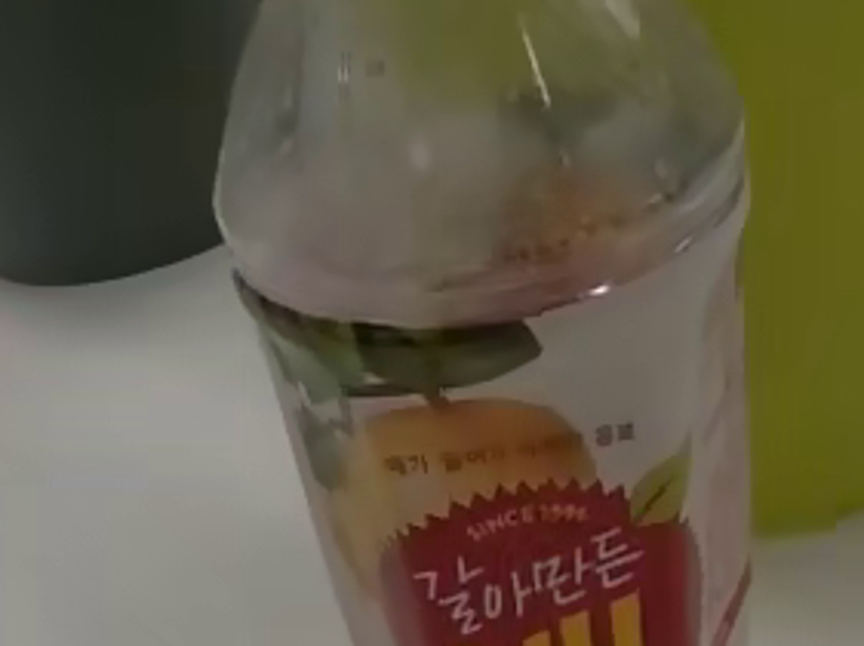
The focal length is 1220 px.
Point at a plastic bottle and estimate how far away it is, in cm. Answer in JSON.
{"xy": [484, 219], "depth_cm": 12.9}
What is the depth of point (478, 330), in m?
0.133
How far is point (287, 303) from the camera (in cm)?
14.2
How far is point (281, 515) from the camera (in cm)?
34.6
